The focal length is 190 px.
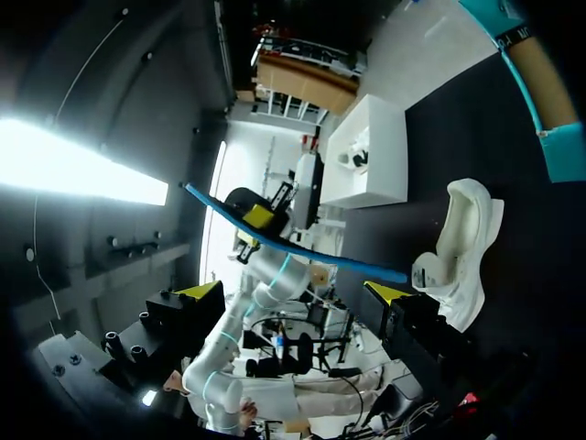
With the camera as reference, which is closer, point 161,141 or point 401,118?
point 401,118

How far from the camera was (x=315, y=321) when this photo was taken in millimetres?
1899

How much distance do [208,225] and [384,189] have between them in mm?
4736

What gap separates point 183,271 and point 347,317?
4.381m

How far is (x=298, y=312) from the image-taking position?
84.05 inches

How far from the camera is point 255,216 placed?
22.7 centimetres

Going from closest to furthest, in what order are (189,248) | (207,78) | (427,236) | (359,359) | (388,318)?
(388,318)
(427,236)
(359,359)
(207,78)
(189,248)

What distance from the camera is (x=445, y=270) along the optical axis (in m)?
0.228

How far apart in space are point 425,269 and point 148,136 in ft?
12.345

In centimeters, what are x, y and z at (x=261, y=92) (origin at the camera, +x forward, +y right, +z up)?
(389.4, -75.9, 292.6)

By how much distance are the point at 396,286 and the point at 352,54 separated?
3.586m

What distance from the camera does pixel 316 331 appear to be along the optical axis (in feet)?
6.395

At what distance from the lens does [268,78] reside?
111.22 inches

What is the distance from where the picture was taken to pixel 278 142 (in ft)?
15.334

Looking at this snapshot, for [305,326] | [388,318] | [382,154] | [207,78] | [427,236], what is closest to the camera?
[388,318]

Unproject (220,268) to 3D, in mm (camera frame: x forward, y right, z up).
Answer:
(4620, -1884, -1350)

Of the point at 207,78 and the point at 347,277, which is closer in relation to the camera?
the point at 347,277

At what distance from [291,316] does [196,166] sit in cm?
419.1

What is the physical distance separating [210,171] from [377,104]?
15.633 feet

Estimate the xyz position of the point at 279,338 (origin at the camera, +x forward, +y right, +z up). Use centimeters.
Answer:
(171.8, -14.2, -127.3)

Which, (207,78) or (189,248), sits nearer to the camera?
(207,78)

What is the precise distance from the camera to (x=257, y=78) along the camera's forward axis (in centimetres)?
287.7

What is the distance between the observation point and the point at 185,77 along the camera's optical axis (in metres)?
2.773
